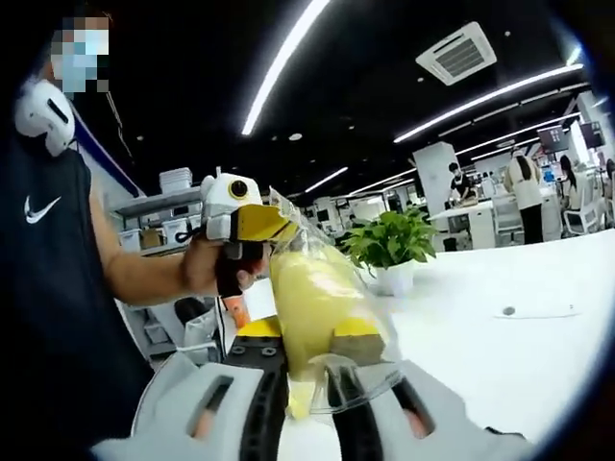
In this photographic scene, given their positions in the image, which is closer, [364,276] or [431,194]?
[364,276]

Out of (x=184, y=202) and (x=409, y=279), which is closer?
(x=409, y=279)

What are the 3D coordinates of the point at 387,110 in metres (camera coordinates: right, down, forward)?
(1.396, -2.064, 2.976)

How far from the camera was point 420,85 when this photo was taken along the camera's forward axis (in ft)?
7.177

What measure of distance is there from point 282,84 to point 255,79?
365 mm

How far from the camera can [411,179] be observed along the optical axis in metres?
5.317

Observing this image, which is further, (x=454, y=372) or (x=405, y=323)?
(x=405, y=323)

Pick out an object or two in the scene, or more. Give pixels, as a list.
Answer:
- white table [538,336]
- yellow silicone block [312,303]

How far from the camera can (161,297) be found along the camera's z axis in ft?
0.766

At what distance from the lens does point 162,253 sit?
1.684 meters

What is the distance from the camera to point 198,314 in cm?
120.4

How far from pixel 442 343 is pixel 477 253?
2.360 feet

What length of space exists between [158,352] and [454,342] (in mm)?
2702

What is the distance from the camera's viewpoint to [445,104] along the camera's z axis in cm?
262.3

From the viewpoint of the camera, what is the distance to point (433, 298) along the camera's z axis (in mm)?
566

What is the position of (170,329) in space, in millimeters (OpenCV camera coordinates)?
(-843, 627, 903)

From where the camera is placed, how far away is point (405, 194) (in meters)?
5.449

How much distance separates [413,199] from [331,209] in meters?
2.508
